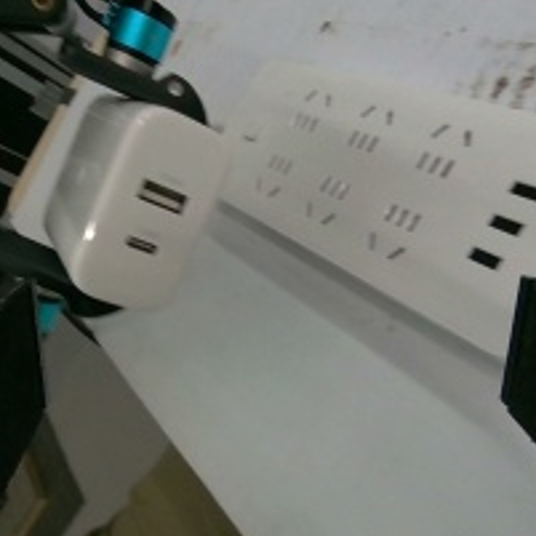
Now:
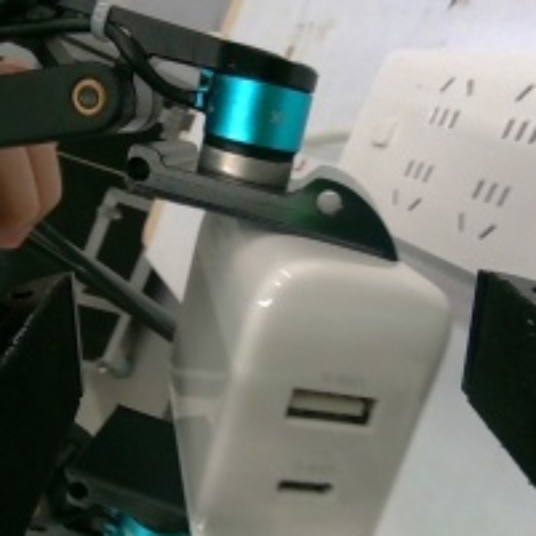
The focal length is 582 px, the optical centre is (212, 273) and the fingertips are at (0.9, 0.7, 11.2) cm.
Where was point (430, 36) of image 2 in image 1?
[301, 53]
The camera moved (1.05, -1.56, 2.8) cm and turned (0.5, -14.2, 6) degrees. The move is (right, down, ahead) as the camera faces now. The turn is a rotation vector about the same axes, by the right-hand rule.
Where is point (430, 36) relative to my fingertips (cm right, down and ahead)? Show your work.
In image 1: (301, 53)
Lens distortion: small
With the camera's turn undone = (301, 53) rotated by (-0.5, 14.2, -6) degrees = (431, 28)
Disparity in y = 28 - 36 = -8 px, too small to triangulate
Depth by eye ~ 31.6 cm
Right of the camera = (x - centre x) * depth / focal length = (430 - 212) * 31.6 / 582 = 11.8 cm
Down from the camera = (y - centre y) * depth / focal length = (36 - 273) * 31.6 / 582 = -12.9 cm
From the fingertips = (right, down, depth) - fingertips = (11.8, -12.9, 31.6) - (0.9, 0.7, 11.2) = (10.9, -13.6, 20.4) cm
Between the fingers? no
